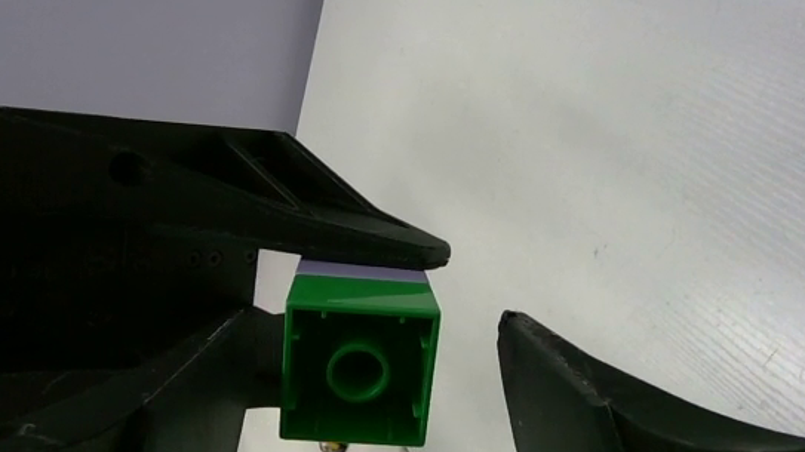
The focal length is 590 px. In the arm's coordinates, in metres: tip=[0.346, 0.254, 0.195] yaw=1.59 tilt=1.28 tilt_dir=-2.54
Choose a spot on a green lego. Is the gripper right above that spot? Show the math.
Green lego: pixel (360, 325)
Going straight down, the gripper lands at: (788, 306)
Error right in the image: about 0.021 m, ignoring height (the point only appears left of the landing spot because of the viewpoint)
Error up in the image: about 0.001 m
Image right, in the arm's axes = (cos(yaw), sin(yaw)) = (cos(1.59), sin(1.59)) = (-0.019, 1.000)
Image up, in the arm's axes = (-sin(yaw), cos(yaw)) = (-1.000, -0.019)
Move = error right * image right + error up * image up = 0.021 * (-0.019, 1.000) + 0.001 * (-1.000, -0.019) = (-0.001, 0.021) m
New position = tip + move = (0.346, 0.254) + (-0.001, 0.021) = (0.345, 0.275) m
Distance to move = sqrt((-0.001)^2 + 0.021^2) = 0.021 m
Lined up (within 0.02 m)? 0.021 >= 0.02, so no
